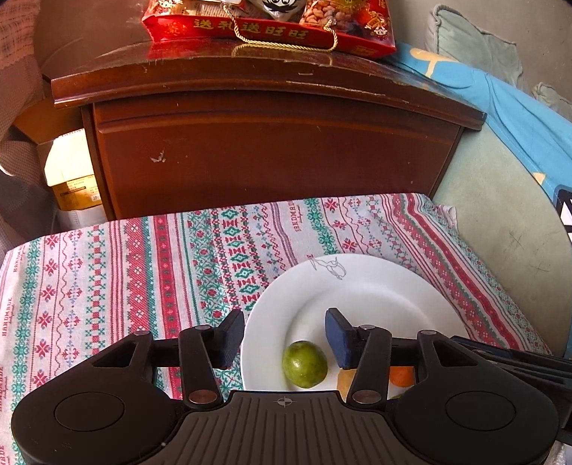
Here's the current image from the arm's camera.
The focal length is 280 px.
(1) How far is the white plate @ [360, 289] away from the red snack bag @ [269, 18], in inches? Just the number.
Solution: 15.6
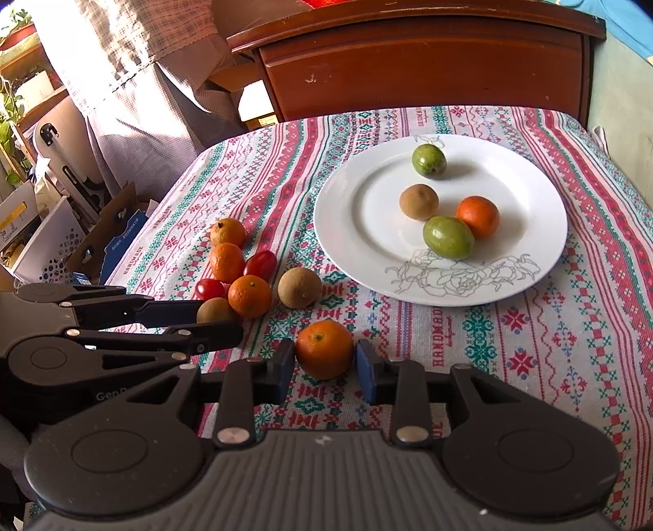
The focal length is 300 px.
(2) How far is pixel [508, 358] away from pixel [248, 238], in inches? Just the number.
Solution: 9.0
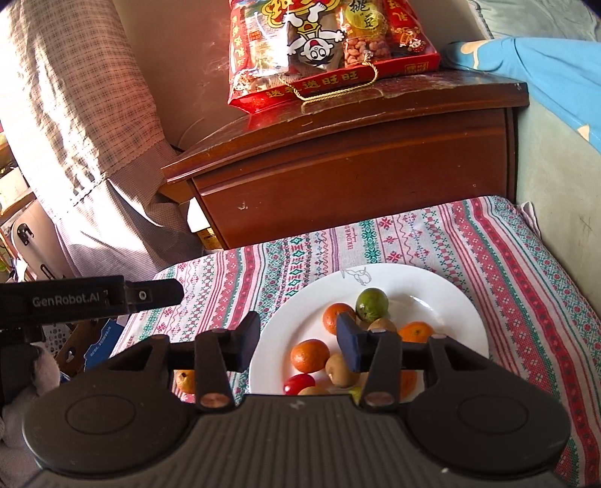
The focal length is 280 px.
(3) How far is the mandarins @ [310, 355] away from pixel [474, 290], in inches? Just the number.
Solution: 6.6
